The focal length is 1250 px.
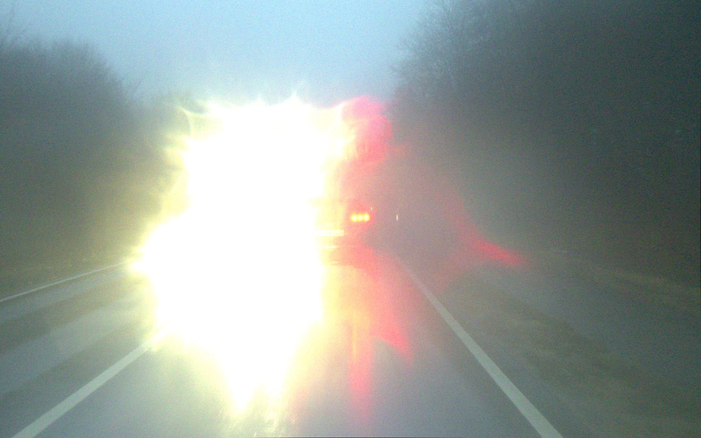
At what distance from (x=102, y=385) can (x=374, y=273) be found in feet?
38.4

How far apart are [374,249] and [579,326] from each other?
6988mm

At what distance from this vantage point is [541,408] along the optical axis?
903 centimetres

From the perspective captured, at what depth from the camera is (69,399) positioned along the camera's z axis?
9.18 metres

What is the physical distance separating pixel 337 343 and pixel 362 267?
1.36 m

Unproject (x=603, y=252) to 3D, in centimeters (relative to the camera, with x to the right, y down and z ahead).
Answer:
(918, 134, 4491)

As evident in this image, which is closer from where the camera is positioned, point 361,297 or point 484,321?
point 484,321

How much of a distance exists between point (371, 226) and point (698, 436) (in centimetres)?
1354

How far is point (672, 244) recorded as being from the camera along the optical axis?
36.5m

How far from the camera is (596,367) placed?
11549 mm

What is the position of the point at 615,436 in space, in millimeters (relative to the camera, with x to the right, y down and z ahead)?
(1800, 1483, 8425)

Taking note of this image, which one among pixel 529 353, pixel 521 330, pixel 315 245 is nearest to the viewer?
pixel 529 353

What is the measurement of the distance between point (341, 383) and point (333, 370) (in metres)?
0.26

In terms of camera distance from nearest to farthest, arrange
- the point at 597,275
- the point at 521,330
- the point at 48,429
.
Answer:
the point at 48,429 → the point at 521,330 → the point at 597,275

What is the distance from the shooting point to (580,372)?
11.2 meters

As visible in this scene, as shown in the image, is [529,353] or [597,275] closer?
[529,353]

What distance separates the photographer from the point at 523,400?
377 inches

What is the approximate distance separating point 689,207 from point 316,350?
18927mm

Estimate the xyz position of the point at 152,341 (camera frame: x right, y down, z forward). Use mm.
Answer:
(-2002, 1292, 12821)

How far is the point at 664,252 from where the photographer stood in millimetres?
36736

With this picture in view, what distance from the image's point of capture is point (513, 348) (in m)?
13.1

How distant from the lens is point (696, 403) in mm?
9266

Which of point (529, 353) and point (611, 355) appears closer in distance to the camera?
point (611, 355)
